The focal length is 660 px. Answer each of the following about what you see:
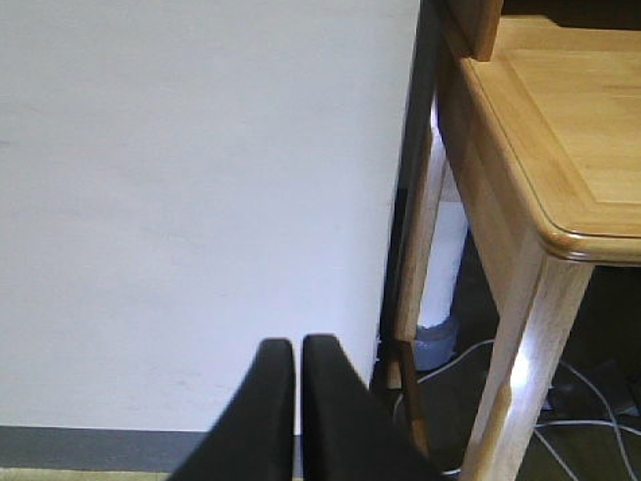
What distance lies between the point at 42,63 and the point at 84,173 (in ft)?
0.448

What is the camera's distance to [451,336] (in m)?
1.363

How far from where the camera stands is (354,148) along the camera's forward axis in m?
0.759

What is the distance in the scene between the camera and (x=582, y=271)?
0.501 m

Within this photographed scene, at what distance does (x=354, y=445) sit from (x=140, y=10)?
653 mm

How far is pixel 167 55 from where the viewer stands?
0.685 metres

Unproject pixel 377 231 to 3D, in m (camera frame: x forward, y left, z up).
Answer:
(0.832, -0.071, 0.012)

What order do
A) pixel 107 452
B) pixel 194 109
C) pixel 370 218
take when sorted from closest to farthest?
pixel 194 109, pixel 370 218, pixel 107 452

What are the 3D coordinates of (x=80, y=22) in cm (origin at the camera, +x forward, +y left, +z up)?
(66.1, 24.3, 22.1)

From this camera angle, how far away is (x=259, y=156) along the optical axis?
2.504 feet

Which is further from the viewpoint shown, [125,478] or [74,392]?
[125,478]

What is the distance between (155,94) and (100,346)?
412mm

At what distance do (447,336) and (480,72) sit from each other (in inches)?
30.15

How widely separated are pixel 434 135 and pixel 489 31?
0.771 feet

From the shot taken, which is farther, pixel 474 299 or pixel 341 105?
pixel 474 299

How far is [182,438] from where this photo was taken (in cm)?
107.5

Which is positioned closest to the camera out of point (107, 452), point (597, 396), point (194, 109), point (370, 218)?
point (194, 109)

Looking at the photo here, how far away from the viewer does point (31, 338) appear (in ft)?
3.069

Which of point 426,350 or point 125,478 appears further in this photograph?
point 426,350

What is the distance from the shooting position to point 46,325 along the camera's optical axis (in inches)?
36.25

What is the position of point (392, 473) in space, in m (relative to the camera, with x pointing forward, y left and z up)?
(0.076, -0.008, -0.026)

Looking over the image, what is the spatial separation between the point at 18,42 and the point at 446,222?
0.720 metres

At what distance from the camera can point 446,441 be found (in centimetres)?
123.0
